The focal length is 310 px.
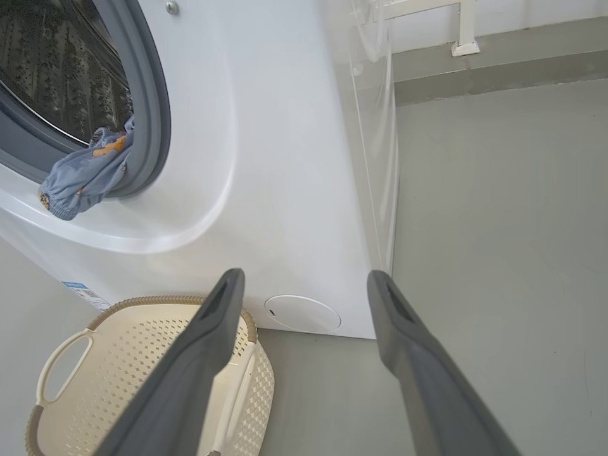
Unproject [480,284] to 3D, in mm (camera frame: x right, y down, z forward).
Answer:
(259, 83, 455)

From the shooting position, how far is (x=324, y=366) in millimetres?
438

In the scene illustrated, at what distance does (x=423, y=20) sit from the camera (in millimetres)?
796

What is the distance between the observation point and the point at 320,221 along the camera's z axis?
27.6 centimetres

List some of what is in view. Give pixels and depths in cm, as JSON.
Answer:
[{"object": "grey skirting strip", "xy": [524, 67], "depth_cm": 70.2}]

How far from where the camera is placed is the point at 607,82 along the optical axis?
26.17 inches

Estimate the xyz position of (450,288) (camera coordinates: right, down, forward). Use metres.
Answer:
(0.219, 0.090, 0.464)

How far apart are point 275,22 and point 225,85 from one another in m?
0.059

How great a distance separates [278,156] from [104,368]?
17.07 inches

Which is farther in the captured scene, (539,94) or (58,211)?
(539,94)

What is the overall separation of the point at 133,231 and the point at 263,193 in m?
0.221

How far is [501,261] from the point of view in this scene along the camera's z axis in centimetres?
46.8

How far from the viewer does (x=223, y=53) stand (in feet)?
0.626

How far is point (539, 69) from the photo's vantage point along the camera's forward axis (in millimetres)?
697

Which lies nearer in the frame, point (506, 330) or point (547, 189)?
point (506, 330)

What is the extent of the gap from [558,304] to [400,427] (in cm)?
26.3

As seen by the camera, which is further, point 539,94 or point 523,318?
point 539,94

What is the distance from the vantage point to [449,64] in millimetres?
766
